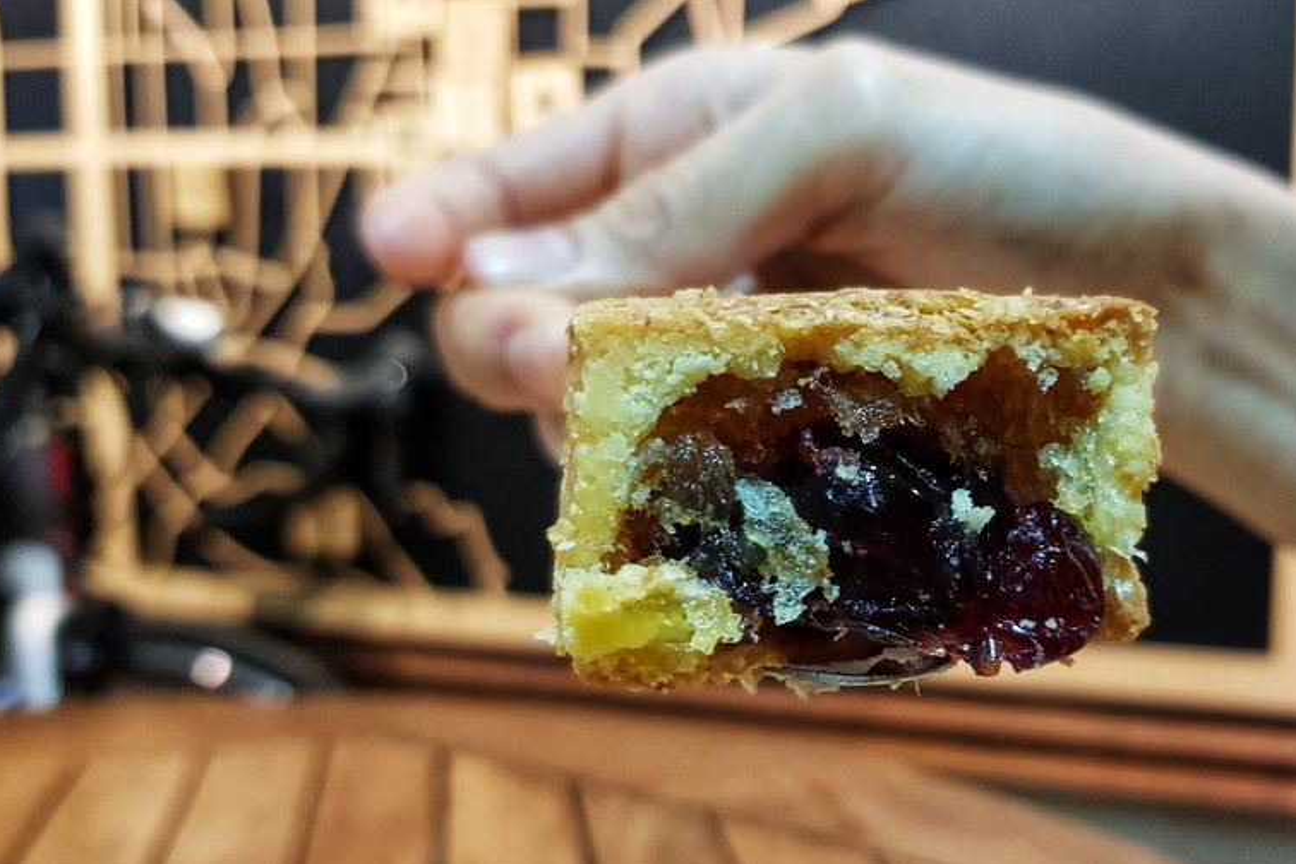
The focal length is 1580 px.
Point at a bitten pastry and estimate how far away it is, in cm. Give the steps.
Pixel: (849, 486)
Edge pixels: (561, 511), (1152, 455)
Apparent size = √((1152 - 561)² + (511 - 455)²) = 594 px
Physical size ≈ 4.2 cm
Depth = focal length · physical size / apparent size = 1580 · 4.2 / 594 = 11.2 cm
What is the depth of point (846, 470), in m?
0.112
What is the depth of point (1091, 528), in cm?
11.3
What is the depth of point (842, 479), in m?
0.111
